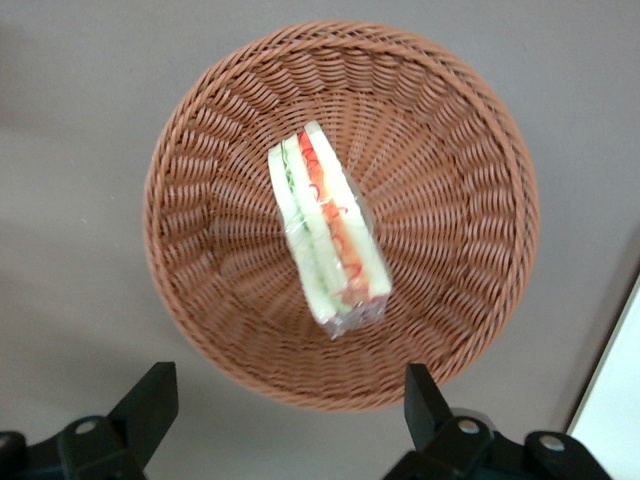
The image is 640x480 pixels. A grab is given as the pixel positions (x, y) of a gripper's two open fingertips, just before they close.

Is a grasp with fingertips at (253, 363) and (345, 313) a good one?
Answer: No

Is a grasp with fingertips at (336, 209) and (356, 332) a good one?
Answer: No

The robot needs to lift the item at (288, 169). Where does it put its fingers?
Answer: [[279, 275], [396, 229]]

